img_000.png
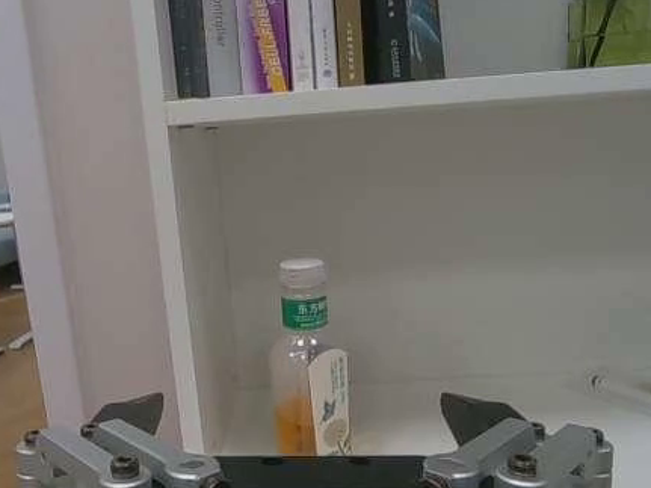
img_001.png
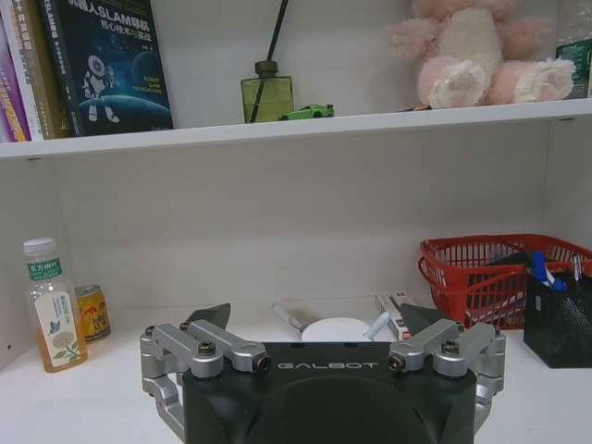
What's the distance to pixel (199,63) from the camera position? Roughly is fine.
664 millimetres
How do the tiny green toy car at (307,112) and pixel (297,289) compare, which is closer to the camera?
The tiny green toy car at (307,112)
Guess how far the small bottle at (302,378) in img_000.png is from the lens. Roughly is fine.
511 millimetres
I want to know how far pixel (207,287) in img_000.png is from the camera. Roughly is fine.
579 millimetres
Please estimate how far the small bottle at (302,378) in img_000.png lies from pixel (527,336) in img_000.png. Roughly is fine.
357 millimetres
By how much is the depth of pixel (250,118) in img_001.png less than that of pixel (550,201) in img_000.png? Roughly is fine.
114 millimetres
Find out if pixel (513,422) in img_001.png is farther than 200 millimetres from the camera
Yes
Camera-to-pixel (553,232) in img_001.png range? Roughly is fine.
677 millimetres
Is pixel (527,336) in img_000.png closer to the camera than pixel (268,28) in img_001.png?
No
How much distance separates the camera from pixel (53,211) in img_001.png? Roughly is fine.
711 millimetres
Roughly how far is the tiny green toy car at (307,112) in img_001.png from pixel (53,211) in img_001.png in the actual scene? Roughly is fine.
550 millimetres
